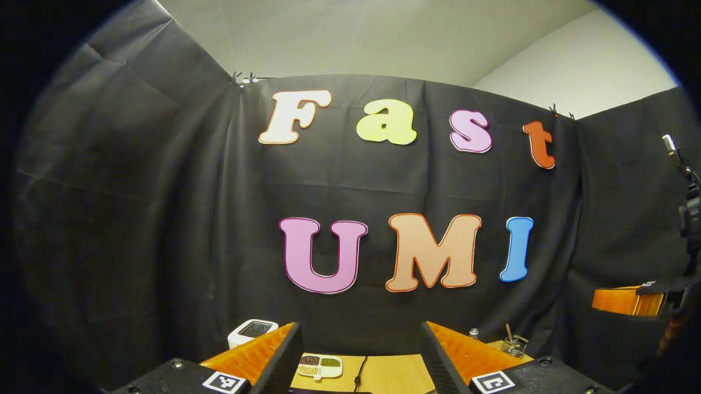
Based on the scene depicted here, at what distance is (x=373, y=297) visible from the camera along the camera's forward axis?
2.497 ft

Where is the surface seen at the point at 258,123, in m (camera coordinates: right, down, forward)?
(-0.392, -0.359, 0.913)

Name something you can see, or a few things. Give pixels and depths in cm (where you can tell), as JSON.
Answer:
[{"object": "wooden table", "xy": [399, 391], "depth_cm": 46.9}, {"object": "black cord", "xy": [357, 378]}]

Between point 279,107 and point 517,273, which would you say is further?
point 279,107

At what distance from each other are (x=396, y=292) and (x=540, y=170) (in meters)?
0.876

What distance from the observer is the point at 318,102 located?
923 millimetres

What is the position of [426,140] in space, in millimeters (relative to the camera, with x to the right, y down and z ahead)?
(289, -251, 860)

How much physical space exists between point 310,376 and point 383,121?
3.517 ft

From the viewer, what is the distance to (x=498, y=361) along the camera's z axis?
0.069 m

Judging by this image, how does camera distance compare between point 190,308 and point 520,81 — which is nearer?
point 190,308

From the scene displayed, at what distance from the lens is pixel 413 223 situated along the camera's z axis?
2.567ft

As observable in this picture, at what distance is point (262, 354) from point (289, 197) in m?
0.777

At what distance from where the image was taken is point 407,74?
1880 mm

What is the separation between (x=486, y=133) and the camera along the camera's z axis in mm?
852

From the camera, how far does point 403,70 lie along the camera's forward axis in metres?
1.824

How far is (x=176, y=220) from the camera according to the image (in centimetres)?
63.8

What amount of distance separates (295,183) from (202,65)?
2.404ft

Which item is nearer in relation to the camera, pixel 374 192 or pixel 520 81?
pixel 374 192
